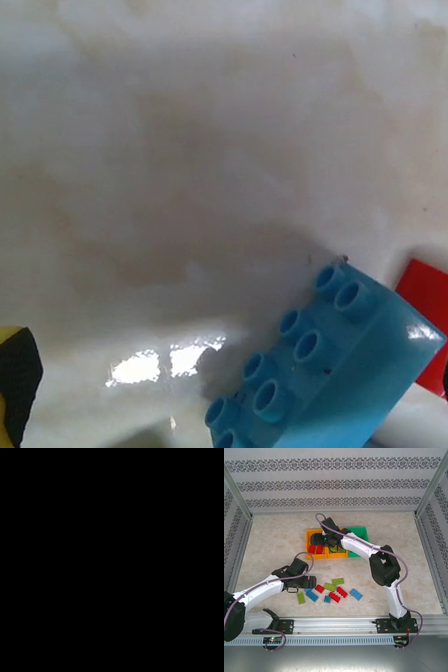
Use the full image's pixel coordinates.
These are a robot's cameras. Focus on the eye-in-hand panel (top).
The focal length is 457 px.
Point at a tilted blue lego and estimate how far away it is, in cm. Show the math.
Pixel: (325, 380)
Endpoints: (271, 349), (373, 433)
Apparent size = √((373 - 271)² + (433 - 349)²) = 132 px
Physical size ≈ 3.4 cm
Distance from the camera = focal length × physical size / apparent size = 457 × 3.4 / 132 = 11.8 cm
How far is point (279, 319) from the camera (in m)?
0.14
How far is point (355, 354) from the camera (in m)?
0.11
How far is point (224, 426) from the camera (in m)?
0.12
